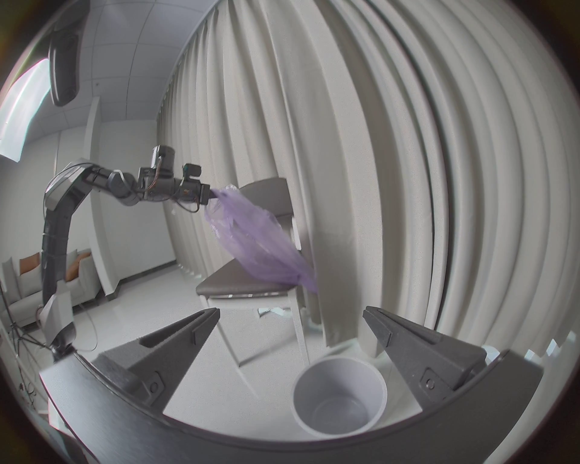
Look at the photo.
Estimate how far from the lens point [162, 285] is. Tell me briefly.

The range from the camera to point [162, 285] is 1.695 m.

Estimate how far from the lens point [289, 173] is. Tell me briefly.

The range from the camera to point [289, 173] is 0.607 m.

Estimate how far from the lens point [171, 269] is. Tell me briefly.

The range from the camera to point [171, 269] is 2.266 m.

